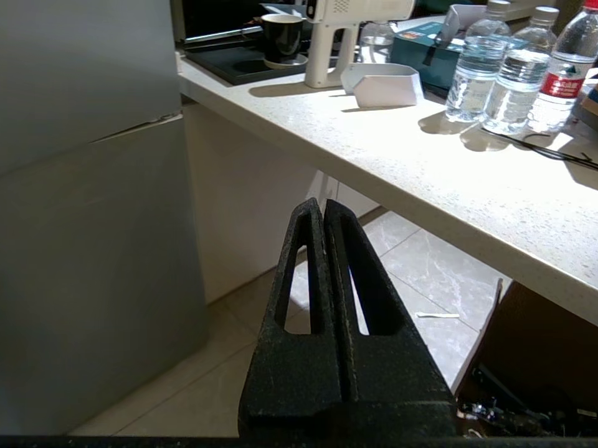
> Find the table. Give the pixel, then the depth in cm. Write "absent" for anything that's not in the picture.
(448, 180), 56 centimetres
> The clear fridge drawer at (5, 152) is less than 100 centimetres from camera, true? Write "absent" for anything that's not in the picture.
absent
> Now find how far point (228, 51) is from point (175, 196). A rough figure will do. Tell me briefly.
Point (175, 196) and point (228, 51) are 36 centimetres apart.
> Is point (486, 102) more than 160 centimetres from where the picture was taken?
No.
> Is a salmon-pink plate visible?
No.
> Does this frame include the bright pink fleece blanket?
No.
